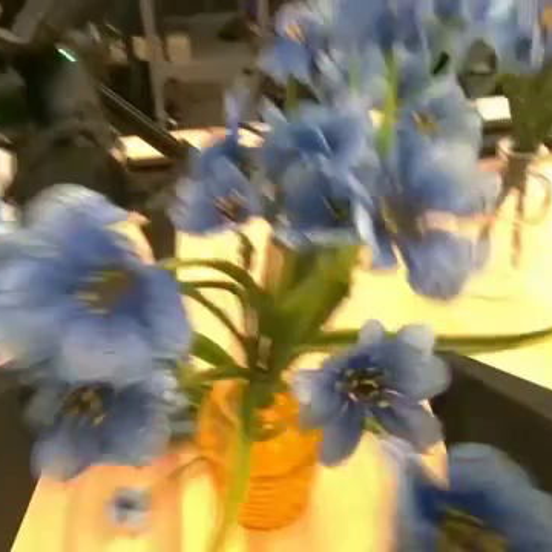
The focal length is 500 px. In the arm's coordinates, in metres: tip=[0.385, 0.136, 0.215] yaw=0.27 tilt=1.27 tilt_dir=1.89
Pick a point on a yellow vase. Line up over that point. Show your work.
Yellow vase: pixel (284, 450)
Where the gripper would land: below the picture
Offset right in the picture ≈ 0.007 m
Offset up in the picture ≈ 0.071 m
Picture right, in the arm's axes = (cos(yaw), sin(yaw)) = (cos(0.27), sin(0.27)) = (0.964, 0.267)
Picture up, in the arm's axes = (-sin(yaw), cos(yaw)) = (-0.267, 0.964)
Move = offset right · picture right + offset up · picture up = 0.007 · (0.964, 0.267) + 0.071 · (-0.267, 0.964) = (-0.012, 0.070) m
New position = tip + move = (0.385, 0.136) + (-0.012, 0.070) = (0.373, 0.206) m
Distance to move = √((-0.012)² + 0.070²) = 0.071 m
Lined up already (within 0.02 m)? 0.071 ≥ 0.02, so no
